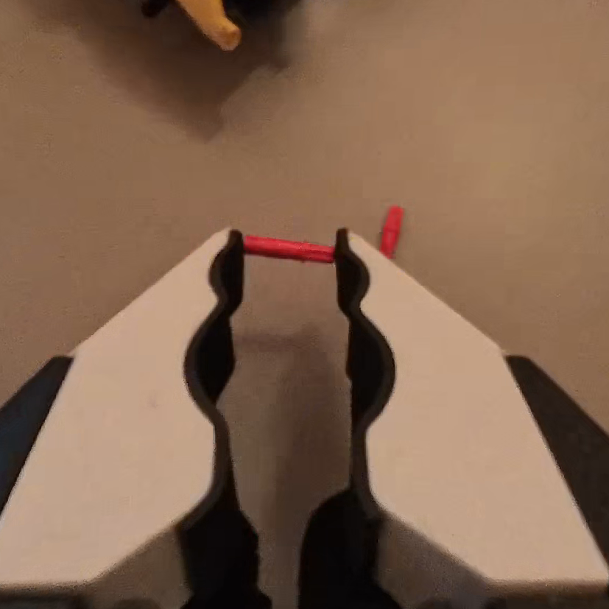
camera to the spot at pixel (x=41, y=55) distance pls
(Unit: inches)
8.2 inches

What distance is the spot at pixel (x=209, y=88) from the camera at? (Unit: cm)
20.3 centimeters

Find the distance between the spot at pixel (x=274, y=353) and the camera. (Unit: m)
0.181 meters

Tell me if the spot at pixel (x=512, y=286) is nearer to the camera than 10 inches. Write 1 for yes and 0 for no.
1

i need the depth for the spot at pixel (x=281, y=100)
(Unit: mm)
201 millimeters

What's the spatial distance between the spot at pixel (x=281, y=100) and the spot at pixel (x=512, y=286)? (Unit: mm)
98 millimeters

